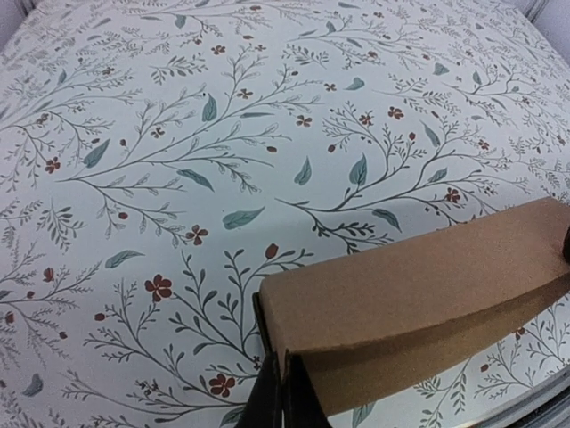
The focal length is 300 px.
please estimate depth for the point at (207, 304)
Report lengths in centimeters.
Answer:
19.0 cm
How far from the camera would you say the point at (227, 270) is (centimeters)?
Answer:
20.0 cm
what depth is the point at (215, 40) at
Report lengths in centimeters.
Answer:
30.3 cm
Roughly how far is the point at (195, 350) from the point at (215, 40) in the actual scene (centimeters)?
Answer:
31.0 cm
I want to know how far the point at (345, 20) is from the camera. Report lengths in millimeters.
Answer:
338 mm
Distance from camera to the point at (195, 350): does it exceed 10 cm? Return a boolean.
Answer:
true
